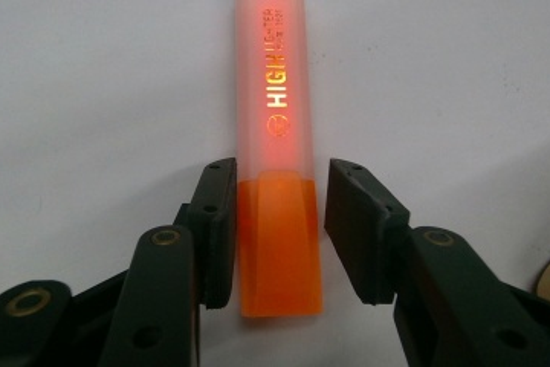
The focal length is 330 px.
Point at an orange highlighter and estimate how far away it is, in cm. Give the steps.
Location: (280, 292)
Endpoints: (239, 159), (311, 156)
Span in pixels = √((311 − 239)² + (159 − 156)²) = 72 px
Real span ≈ 2.2 cm
Distance from the camera = focal length × real span ÷ span in pixels = 330 × 2.2 ÷ 72 = 10.1 cm
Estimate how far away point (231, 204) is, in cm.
8.1
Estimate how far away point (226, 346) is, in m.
0.102
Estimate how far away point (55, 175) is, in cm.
11.1
